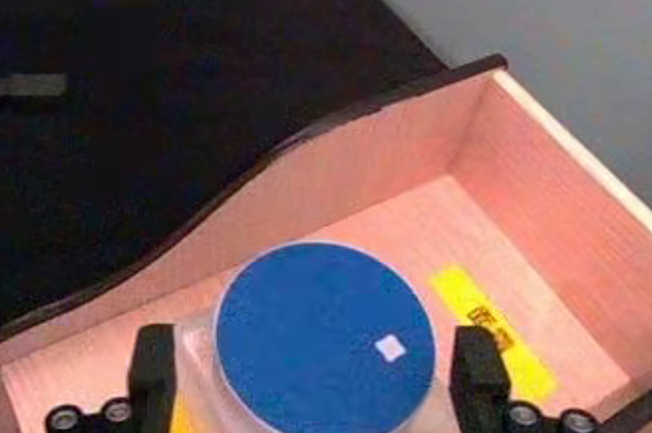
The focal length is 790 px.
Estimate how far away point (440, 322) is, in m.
0.25
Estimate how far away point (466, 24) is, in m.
0.45
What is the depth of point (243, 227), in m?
0.24
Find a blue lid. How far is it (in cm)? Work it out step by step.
Location: (317, 342)
Endpoints: (229, 289), (423, 400)
Apparent span = √((423 − 229)² + (400 − 289)²) = 224 px
True span ≈ 5.1 cm
Distance from the camera = focal length × true span / apparent span = 790 × 5.1 / 224 = 18.0 cm
